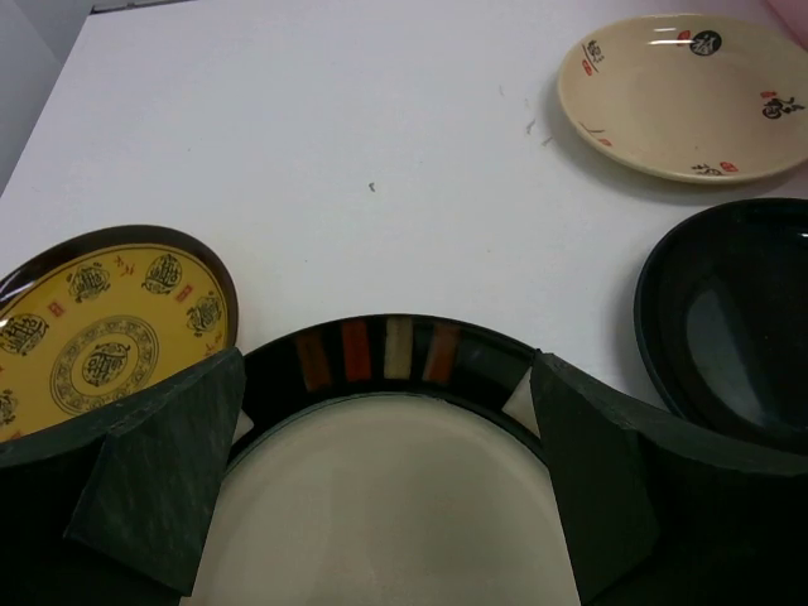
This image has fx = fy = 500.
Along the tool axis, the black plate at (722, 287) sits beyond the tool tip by 7 cm.
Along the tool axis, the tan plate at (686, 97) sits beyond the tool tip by 21 cm.
